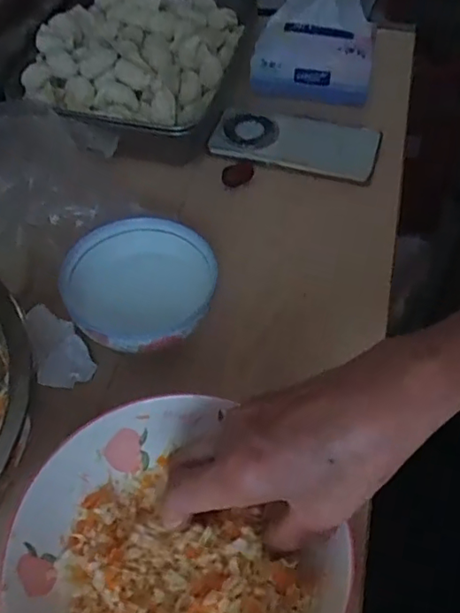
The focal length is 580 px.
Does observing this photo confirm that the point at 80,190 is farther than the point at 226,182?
No

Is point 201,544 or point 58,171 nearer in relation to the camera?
point 201,544

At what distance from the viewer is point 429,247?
1.258 metres

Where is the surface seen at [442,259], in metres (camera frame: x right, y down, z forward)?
(0.468, -0.103, 1.260)

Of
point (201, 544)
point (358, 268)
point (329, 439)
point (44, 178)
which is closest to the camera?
point (329, 439)

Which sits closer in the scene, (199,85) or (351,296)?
(351,296)

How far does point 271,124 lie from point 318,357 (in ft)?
0.849

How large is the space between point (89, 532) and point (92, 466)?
37mm

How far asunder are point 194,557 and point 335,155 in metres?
0.395

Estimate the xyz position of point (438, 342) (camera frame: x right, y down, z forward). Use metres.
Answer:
(0.105, 0.018, 0.285)

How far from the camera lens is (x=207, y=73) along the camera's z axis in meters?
0.560

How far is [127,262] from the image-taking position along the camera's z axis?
42.9 centimetres

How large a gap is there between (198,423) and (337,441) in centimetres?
12.0

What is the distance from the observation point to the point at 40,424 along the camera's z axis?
1.316ft

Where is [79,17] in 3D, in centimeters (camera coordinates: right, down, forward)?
(-15.2, -29.2, 61.3)

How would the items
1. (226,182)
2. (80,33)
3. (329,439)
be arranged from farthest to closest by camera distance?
(80,33), (226,182), (329,439)

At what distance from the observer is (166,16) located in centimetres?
60.0

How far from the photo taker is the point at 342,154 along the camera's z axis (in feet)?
1.814

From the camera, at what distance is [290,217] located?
1.664 ft

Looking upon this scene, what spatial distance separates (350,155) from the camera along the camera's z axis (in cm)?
55.1

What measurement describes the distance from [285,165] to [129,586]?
393 mm

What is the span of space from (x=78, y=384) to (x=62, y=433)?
0.036 meters

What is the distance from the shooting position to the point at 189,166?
1.796 ft
